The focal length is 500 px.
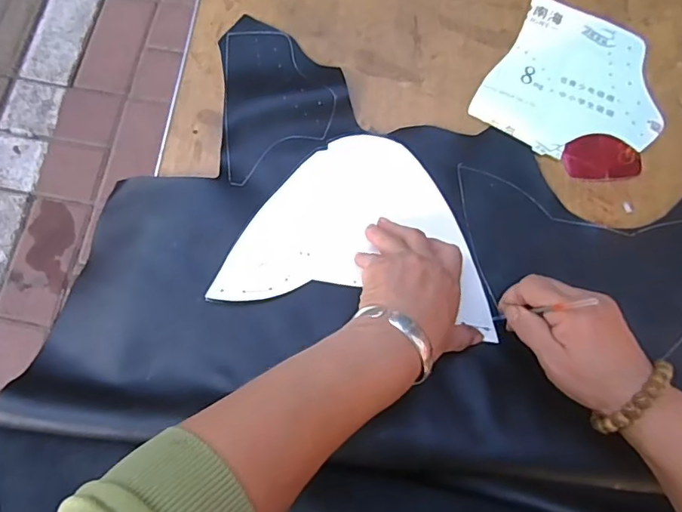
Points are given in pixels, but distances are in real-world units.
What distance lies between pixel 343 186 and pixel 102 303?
239mm

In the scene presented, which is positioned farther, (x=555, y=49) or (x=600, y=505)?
(x=555, y=49)

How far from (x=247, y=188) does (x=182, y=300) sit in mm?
116

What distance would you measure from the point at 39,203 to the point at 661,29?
1071 millimetres

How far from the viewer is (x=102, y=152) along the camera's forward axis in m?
1.049

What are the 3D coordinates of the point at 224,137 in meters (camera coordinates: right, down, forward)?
(-0.108, -0.110, 0.459)

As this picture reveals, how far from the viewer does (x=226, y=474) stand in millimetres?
228

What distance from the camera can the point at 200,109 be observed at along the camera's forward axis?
1.548 feet

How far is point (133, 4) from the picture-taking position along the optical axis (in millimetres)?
1153

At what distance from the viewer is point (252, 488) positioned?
0.767 feet

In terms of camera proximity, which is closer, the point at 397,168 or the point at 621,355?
the point at 621,355

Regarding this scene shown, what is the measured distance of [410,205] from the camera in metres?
0.453

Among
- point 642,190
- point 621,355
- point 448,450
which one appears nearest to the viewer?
point 621,355

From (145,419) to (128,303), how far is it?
0.325ft

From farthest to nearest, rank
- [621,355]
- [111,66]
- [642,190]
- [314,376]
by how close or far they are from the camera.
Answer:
[111,66], [642,190], [621,355], [314,376]

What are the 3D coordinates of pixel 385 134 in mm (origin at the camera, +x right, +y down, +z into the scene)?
(41, -113, 476)

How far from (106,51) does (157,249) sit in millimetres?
900

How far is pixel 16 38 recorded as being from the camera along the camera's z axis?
1.114m

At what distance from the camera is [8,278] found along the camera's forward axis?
3.160 ft

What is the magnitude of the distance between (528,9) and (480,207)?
0.719 ft

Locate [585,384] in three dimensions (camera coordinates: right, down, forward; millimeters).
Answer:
(159, 84, 344)

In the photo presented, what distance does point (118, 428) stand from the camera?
0.395m
